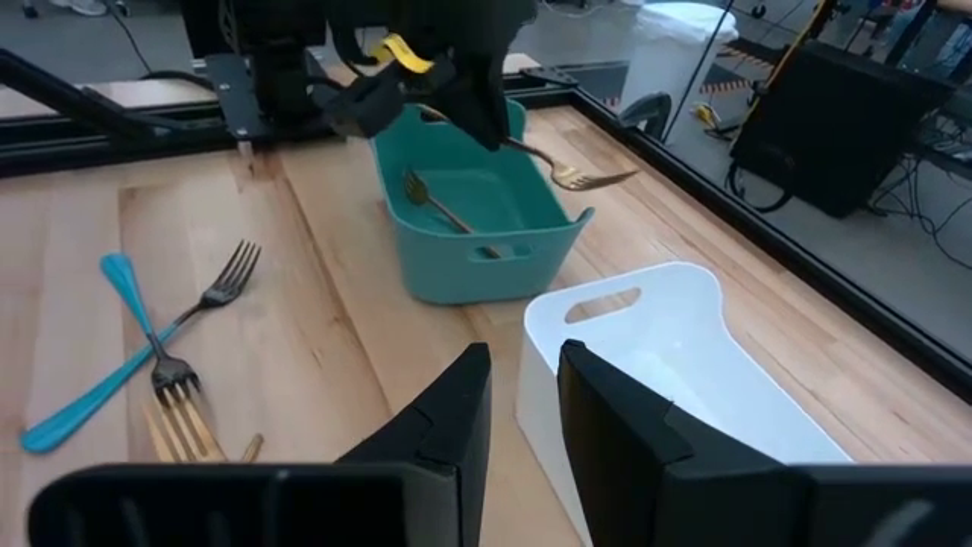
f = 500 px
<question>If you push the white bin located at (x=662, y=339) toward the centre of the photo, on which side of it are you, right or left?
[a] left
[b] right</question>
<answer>[b] right</answer>
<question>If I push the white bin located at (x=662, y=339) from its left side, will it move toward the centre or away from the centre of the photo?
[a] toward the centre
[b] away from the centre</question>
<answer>[b] away from the centre</answer>
